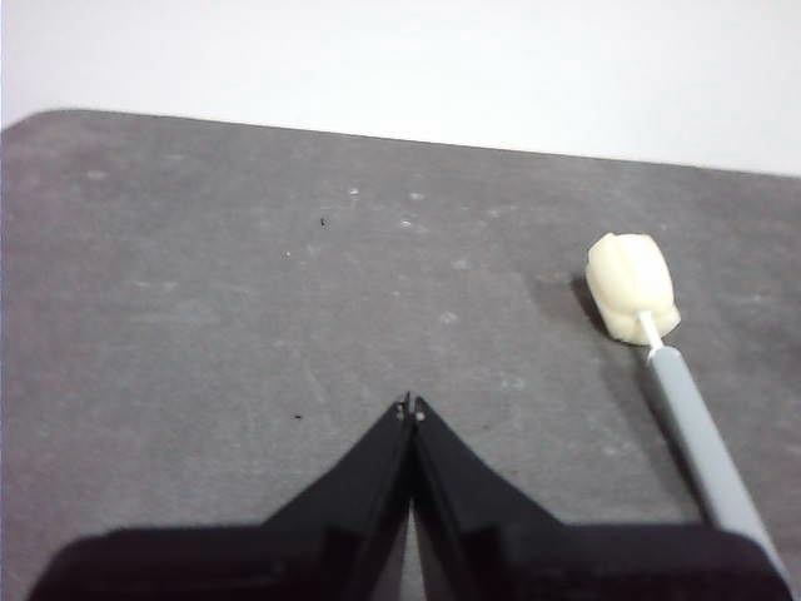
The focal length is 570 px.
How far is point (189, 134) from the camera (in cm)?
65.4
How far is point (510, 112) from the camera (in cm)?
72.4
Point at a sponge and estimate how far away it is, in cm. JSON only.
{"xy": [630, 282], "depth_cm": 37.4}
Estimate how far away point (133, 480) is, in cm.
25.3
